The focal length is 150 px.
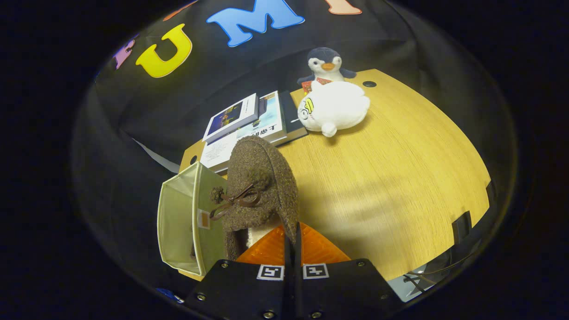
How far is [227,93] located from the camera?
0.642 m

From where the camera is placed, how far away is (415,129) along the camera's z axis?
28.7 cm

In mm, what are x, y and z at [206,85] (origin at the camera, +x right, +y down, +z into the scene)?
(-380, -410, 579)

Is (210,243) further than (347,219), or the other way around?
(347,219)

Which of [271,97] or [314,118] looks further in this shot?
[271,97]

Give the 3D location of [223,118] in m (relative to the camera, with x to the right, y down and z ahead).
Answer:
(-0.230, -0.181, 0.526)

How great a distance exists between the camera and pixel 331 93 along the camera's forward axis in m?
0.333

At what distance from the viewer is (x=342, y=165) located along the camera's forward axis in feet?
1.099

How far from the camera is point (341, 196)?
11.68 inches

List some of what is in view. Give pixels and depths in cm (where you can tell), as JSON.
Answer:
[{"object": "white plush toy", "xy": [335, 108], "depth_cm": 32.8}, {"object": "pale green storage box", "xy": [177, 220], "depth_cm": 32.9}, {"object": "wooden table", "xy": [400, 187], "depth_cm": 24.5}, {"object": "penguin plush", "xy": [325, 63], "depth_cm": 32.9}, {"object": "brown fuzzy shoe", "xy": [259, 187]}]

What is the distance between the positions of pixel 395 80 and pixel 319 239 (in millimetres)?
705

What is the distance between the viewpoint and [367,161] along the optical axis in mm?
312

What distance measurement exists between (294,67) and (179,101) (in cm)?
60.9

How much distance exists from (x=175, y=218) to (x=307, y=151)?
0.441m

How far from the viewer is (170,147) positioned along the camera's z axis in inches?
32.97

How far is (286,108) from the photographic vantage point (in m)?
0.484

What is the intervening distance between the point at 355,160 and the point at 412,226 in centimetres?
21.8

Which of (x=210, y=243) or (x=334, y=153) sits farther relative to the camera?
(x=334, y=153)
